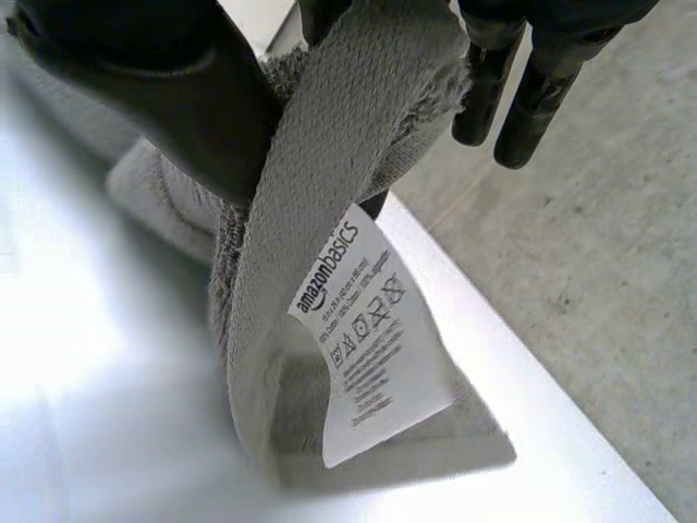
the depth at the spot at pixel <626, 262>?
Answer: The camera is 0.505 m from the spot at pixel <626, 262>.
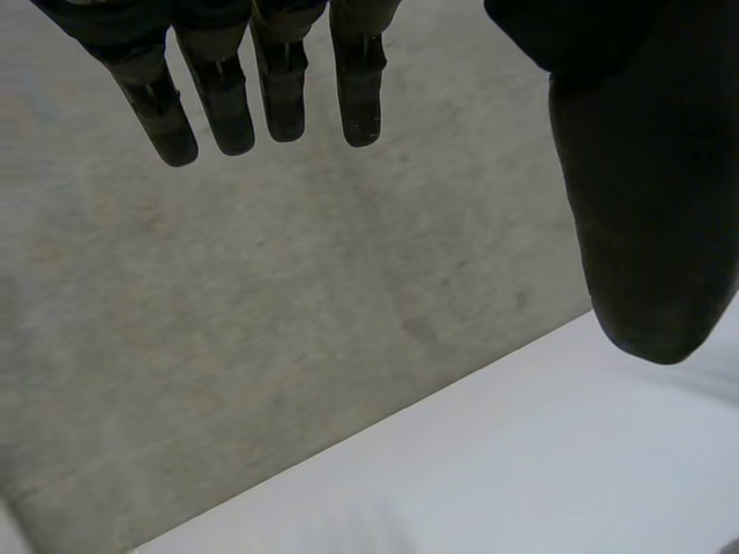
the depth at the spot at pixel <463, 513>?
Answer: The camera is 0.455 m from the spot at pixel <463, 513>.
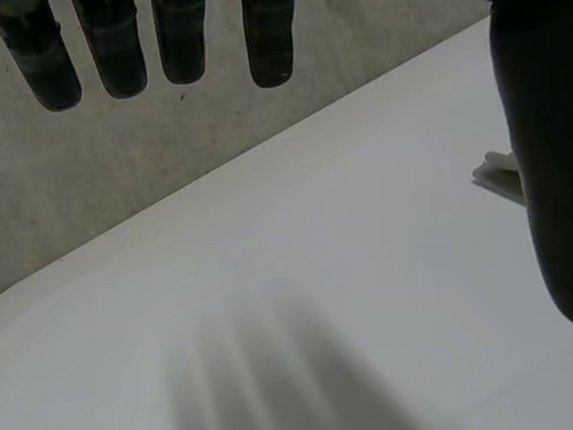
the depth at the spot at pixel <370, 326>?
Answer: The camera is 0.312 m from the spot at pixel <370, 326>.
